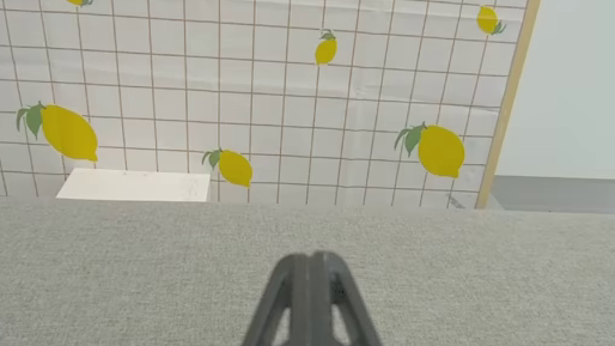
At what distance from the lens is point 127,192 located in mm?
889

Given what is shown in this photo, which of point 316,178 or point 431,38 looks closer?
point 431,38

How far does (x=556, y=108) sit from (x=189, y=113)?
27.75 inches

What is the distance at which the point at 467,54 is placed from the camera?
0.899 m

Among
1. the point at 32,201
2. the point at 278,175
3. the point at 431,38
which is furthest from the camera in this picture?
the point at 278,175

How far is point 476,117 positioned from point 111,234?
704 millimetres

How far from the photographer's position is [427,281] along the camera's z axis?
35.1 centimetres

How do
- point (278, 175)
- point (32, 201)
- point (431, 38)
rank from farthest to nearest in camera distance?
point (278, 175) → point (431, 38) → point (32, 201)

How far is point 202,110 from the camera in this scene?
90.3 cm

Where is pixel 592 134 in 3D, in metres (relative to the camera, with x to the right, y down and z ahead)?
(0.564, -0.075, 1.185)

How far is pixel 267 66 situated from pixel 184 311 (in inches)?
24.49

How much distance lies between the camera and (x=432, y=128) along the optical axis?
0.947 m

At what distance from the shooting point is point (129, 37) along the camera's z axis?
0.847 metres

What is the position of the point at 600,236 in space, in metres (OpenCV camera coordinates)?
(0.217, 0.047, 0.437)

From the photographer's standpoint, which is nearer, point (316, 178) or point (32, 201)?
point (32, 201)

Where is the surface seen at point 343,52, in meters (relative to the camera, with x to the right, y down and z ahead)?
(0.052, -0.177, 0.884)

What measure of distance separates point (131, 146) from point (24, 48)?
0.203 metres

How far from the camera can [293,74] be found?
0.892 m

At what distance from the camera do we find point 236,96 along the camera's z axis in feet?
2.944

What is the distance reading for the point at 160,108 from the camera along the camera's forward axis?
2.940 feet

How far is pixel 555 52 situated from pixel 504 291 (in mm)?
874

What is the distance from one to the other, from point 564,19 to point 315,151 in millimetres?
517
